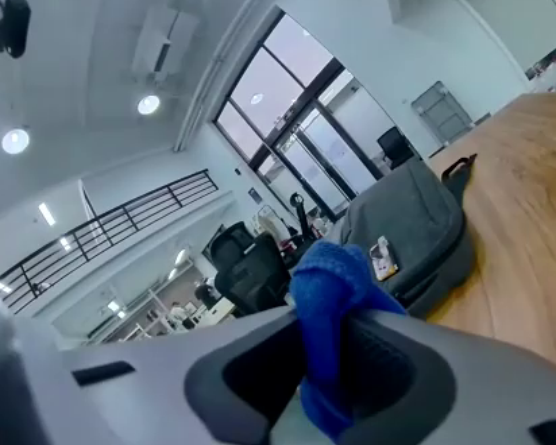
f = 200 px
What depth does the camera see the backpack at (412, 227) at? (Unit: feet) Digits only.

1.0

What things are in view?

A gripper, a blue cloth, a grey backpack with a small item on it, a wooden table, office chairs, a railing, ceiling lights and a large glass door with windows.

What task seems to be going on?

Moving a cloth, perhaps to wipe the table

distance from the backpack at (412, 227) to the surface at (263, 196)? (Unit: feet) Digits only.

17.2

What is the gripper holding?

A blue cloth

